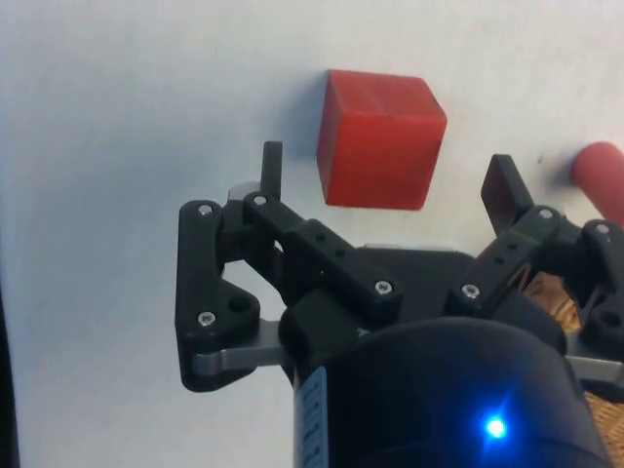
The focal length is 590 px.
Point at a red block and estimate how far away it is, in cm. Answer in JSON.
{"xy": [384, 121], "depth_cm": 25.7}
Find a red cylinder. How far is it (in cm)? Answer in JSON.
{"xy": [597, 175], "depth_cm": 31.6}
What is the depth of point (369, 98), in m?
0.268
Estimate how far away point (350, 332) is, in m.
0.135
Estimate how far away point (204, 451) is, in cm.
46.6
